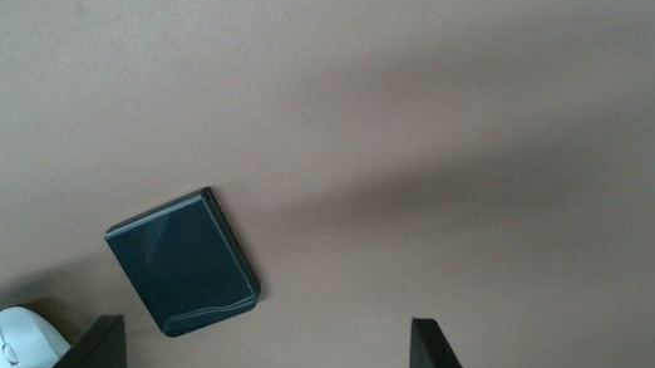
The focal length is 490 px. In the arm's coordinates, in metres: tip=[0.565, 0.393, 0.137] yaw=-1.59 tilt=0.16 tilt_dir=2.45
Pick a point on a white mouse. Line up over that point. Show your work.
White mouse: at (20, 346)
Spot straight below the gripper: (308, 193)
Gap right in the picture: about -0.188 m
Gap up in the picture: about -0.100 m
Picture right, in the arm's axes = (cos(yaw), sin(yaw)) = (cos(-1.59), sin(-1.59)) = (-0.019, -1.000)
Picture up, in the arm's axes = (-sin(yaw), cos(yaw)) = (1.000, -0.019)
Move = gap right * picture right + gap up * picture up = -0.188 * (-0.019, -1.000) + (-0.100) * (1.000, -0.019) = (-0.096, 0.190) m
Target = tip + move = (0.565, 0.393) + (-0.096, 0.190) = (0.469, 0.583) m
Distance to move = sqrt((-0.096)^2 + 0.190^2) = 0.213 m
Lined up before the move (within 0.02 m)? 0.213 >= 0.02, so no
